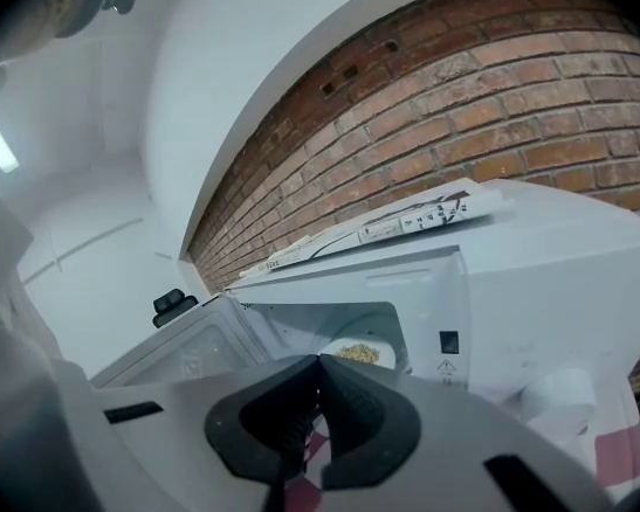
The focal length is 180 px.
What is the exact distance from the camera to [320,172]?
1.635ft

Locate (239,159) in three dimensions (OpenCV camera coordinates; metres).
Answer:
(-0.345, -0.418, 0.679)

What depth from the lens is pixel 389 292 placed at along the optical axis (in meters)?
0.103

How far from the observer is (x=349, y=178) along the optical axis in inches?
17.86

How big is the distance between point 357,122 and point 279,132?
27.5cm

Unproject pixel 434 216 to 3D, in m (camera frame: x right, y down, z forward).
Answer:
(0.058, -0.021, 0.080)

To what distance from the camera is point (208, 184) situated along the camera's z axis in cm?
70.9

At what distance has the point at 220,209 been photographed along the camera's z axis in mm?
946

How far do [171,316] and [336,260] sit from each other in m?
2.072

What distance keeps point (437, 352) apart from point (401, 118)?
44.5cm

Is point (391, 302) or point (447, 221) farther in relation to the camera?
point (391, 302)

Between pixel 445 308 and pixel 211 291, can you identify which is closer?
pixel 445 308

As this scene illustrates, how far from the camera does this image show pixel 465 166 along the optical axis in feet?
0.938

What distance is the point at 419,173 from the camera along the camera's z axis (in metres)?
0.350

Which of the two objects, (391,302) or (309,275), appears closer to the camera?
(391,302)

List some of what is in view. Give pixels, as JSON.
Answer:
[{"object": "microwave", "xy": [556, 265]}]

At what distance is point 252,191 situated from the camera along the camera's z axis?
710 mm

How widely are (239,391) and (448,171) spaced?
0.464 meters
